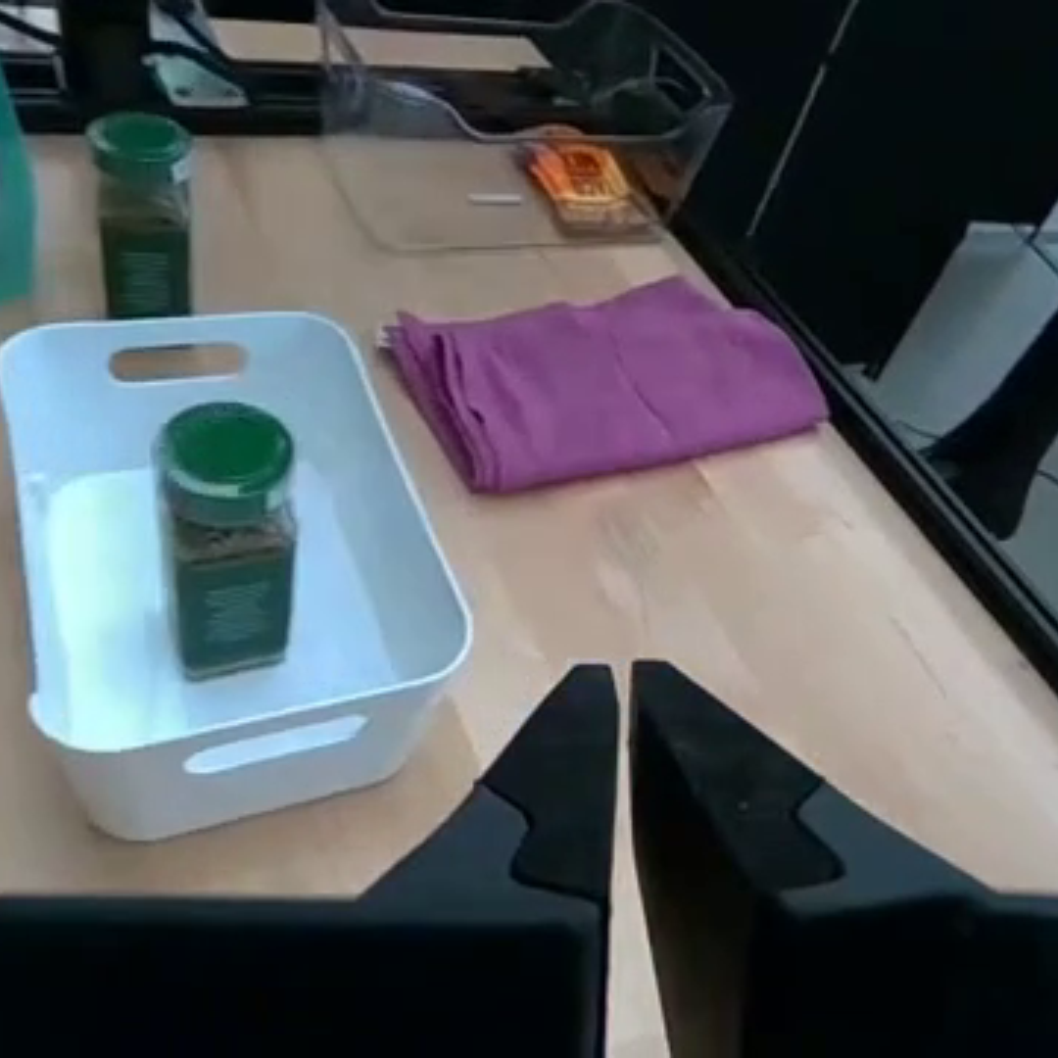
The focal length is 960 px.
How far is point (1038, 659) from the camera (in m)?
0.485
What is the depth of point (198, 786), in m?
0.309
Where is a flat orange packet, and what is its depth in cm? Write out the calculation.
Pixel: (586, 180)
Edges: (553, 208), (623, 170)
Apparent size = √((623 − 553)² + (208 − 170)²) = 80 px
Real size ≈ 5.2 cm
Depth = focal length × real size / apparent size = 960 × 5.2 / 80 = 62.4 cm
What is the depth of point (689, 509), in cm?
50.9
